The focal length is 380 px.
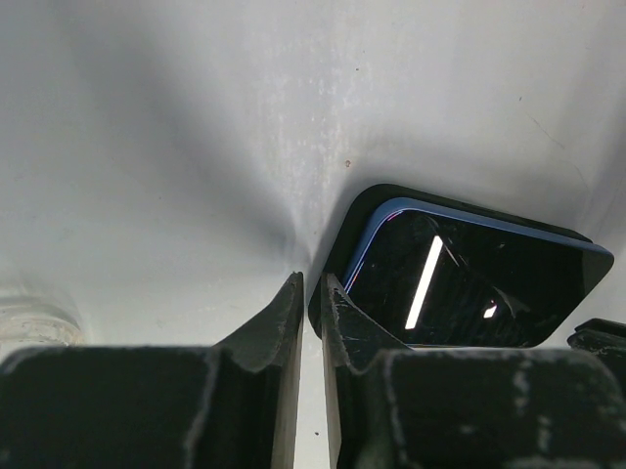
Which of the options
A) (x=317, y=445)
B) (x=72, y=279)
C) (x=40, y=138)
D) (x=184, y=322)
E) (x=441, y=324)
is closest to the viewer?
(x=40, y=138)

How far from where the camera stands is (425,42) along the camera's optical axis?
0.417 feet

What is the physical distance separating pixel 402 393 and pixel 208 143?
10.7 centimetres

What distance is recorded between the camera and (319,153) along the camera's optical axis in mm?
135

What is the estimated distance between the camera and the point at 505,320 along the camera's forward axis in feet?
0.63

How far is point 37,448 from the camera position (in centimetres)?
2.9

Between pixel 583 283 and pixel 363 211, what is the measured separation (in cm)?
13.5

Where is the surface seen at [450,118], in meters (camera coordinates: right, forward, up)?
(0.052, 0.145, 0.044)

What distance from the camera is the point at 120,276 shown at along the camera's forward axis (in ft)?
0.44

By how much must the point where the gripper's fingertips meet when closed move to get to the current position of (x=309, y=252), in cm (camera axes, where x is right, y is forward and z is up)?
(0.0, 0.6, 1.0)

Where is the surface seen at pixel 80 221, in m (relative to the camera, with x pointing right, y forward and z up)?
(-0.075, 0.121, 0.004)

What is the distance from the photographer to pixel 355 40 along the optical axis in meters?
0.12

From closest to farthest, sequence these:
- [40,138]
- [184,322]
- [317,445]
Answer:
[40,138] → [184,322] → [317,445]

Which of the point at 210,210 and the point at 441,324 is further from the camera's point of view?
the point at 441,324

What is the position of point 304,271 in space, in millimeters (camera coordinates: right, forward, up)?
(-4, 159, -16)

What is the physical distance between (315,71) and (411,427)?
11.3cm

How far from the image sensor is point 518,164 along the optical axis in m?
0.17

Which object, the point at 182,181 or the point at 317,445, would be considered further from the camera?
the point at 317,445

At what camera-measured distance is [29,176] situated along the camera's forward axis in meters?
0.11

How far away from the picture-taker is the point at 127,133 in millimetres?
112

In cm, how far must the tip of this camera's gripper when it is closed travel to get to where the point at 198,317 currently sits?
4.8

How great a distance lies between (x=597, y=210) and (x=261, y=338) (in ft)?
0.67

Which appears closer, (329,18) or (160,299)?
(329,18)

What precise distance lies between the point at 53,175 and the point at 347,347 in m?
0.10

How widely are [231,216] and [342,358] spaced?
0.268ft

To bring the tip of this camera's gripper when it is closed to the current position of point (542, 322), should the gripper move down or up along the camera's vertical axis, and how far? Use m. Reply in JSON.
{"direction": "down", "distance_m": 0.031}

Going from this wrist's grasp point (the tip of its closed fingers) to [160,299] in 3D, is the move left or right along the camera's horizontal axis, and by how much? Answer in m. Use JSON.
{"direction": "left", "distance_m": 0.057}
